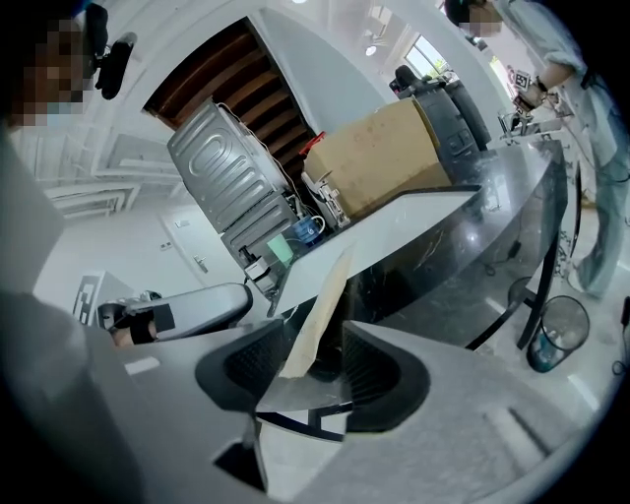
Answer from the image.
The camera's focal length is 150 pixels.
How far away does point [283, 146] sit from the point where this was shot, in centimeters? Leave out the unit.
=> 177.9
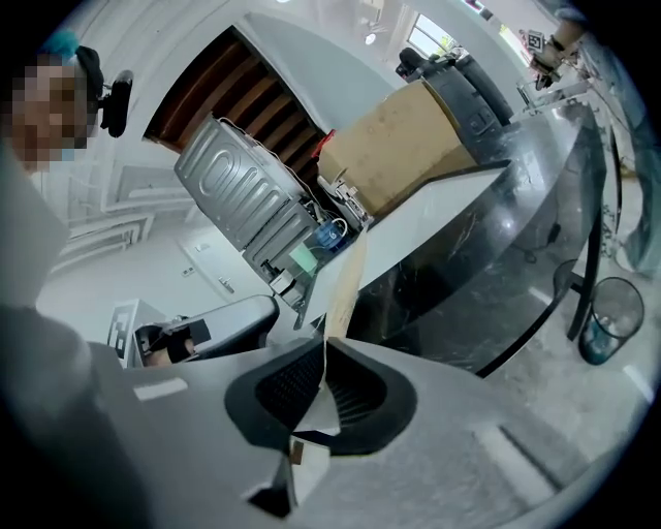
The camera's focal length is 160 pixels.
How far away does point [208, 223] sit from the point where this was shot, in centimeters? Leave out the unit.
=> 254.2
